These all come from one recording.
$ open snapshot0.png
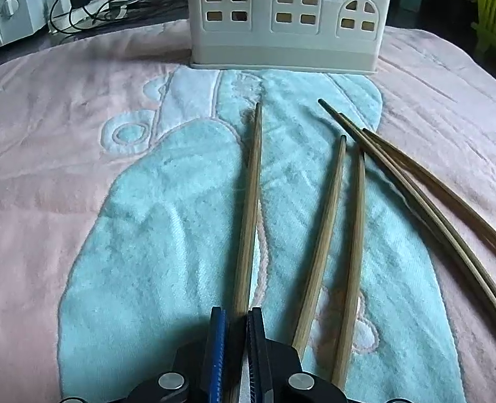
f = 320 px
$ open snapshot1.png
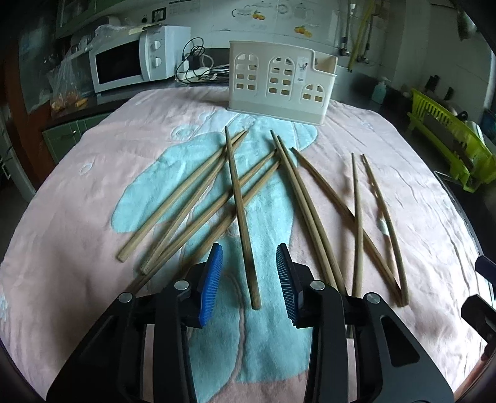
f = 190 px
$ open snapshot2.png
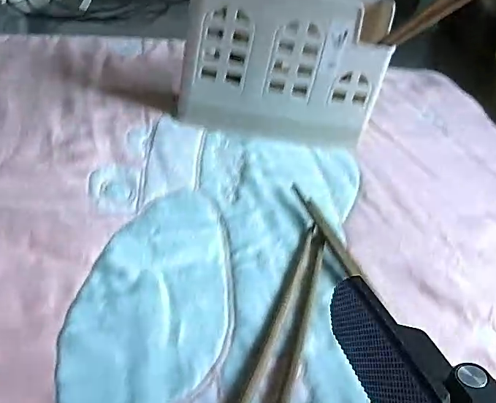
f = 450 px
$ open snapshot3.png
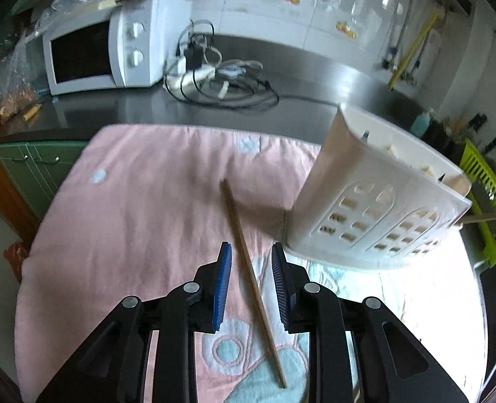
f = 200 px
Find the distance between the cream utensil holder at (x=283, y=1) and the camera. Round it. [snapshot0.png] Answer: 0.25 meters.
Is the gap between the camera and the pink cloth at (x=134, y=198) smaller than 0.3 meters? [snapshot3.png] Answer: Yep.
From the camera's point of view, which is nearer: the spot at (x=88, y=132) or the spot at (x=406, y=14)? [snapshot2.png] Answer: The spot at (x=88, y=132).
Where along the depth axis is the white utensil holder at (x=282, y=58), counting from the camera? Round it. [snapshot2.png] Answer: 0.38 meters.
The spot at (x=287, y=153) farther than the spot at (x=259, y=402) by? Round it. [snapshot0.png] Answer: 0.13 meters.
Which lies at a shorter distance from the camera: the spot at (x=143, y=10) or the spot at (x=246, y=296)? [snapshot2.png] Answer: The spot at (x=246, y=296).
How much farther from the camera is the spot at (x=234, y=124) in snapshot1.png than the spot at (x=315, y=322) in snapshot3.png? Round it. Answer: 0.24 meters.
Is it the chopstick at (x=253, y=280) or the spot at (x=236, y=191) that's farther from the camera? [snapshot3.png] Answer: The spot at (x=236, y=191).
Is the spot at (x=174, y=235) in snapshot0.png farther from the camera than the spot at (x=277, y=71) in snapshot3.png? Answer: Nope.
